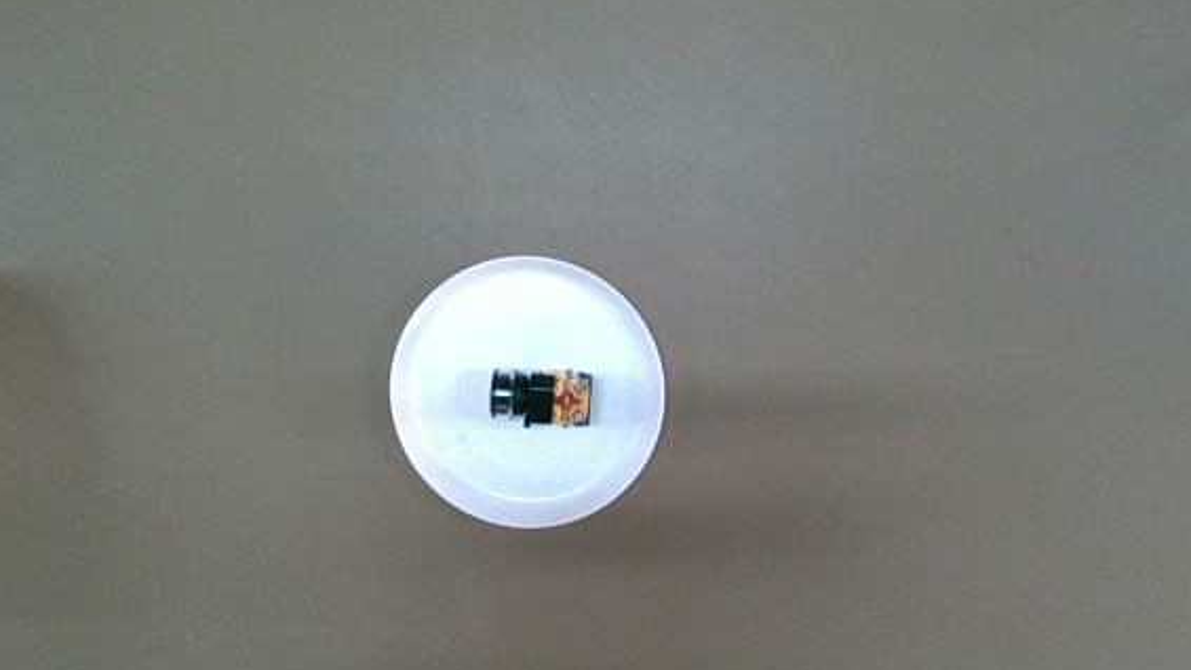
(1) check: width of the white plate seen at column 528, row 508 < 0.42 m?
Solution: Yep.
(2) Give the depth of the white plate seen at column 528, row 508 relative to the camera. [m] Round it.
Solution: 0.57 m.
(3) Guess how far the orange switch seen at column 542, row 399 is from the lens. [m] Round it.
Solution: Estimated at 0.54 m.
